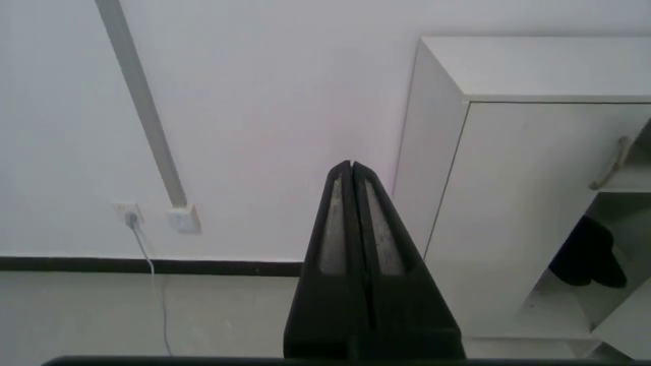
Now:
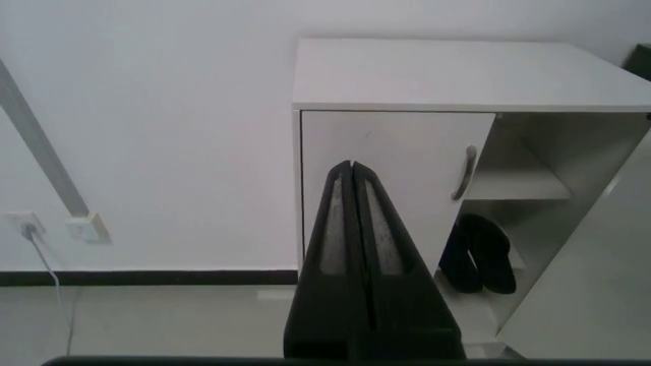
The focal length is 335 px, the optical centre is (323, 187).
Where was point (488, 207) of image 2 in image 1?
hidden
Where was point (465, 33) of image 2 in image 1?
[583, 28]
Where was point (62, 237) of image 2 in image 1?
[160, 227]
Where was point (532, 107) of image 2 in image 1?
out of view
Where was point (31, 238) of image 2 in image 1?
[132, 227]
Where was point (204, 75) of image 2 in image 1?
[321, 73]
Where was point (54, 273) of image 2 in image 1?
[150, 261]
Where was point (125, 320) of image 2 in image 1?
[213, 307]
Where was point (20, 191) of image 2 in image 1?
[131, 183]
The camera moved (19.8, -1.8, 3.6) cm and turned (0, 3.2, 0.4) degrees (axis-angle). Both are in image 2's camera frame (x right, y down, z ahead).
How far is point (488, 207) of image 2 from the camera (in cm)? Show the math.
Same point in image 1: hidden, so can't triangulate
Estimated depth ≈ 92.1 cm
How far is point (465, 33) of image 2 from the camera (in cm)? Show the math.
Same point in image 1: (583, 28)
Lens distortion: small
Corrected for the turn = (583, 28) rotated by (0, -3.2, -0.4) degrees = (553, 33)
Parallax in x = 553 - 465 = 88 px
Pixels from centre = 553 - 323 = 230 px
Depth = (focal length × move right - pixels from centre × move ahead) / parallax = (335 × 19.8 - 230 × 3.6) / 88 = (6633 - 828) / 88 = 5805 / 88 = 66.0 cm
